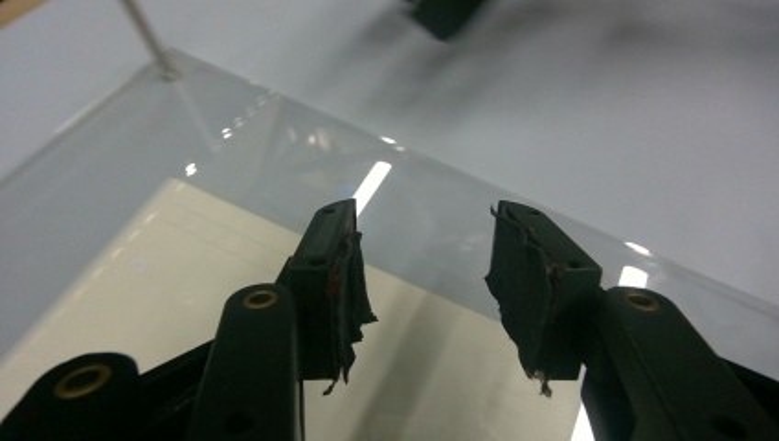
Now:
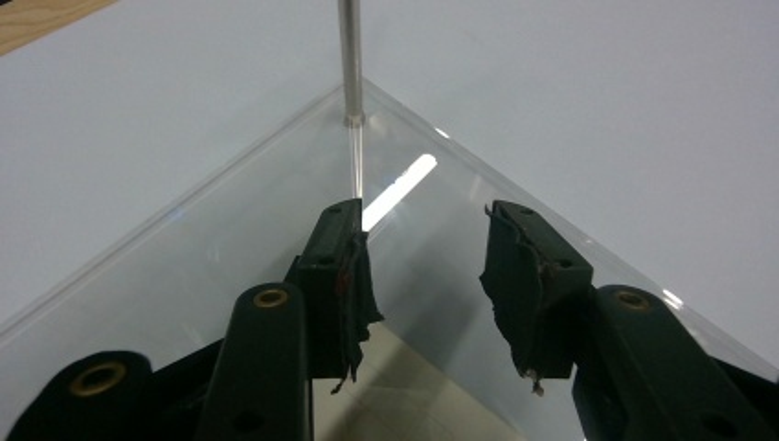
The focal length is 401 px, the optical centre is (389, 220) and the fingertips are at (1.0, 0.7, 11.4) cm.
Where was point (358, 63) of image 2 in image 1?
[157, 35]
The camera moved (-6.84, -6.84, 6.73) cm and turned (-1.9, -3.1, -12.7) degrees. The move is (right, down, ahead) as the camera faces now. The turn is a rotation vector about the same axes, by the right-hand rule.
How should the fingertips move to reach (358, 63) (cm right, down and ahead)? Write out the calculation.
Same point in image 1: (157, 35)
Lens distortion: small
Without the rotation = (157, 35) rotated by (1.9, 3.1, 12.7) degrees = (228, -20)
Disparity in x = 228 − 358 = -130 px
Pixels from centre = 228 − 389 = -161 px
Depth = (focal length × move right − pixels from centre × move ahead) ÷ disparity = (401 × (-6.84) − (-161) × 6.73) ÷ (-130) = (-2742.84 − (-1083.53)) ÷ (-130) = -1659.31 ÷ (-130) = 12.8 cm
Right of the camera = (x − centre x) × depth ÷ focal length = (358 − 389) × 12.8 ÷ 401 = -1.0 cm
Down from the camera = (y − centre y) × depth ÷ focal length = (63 − 220) × 12.8 ÷ 401 = -5.0 cm
Offset = (right, down, depth) − fingertips = (-1.0, -5.0, 12.8) − (1.0, 0.7, 11.4) = (-2.0, -5.7, 1.4) cm
Between the fingers? no
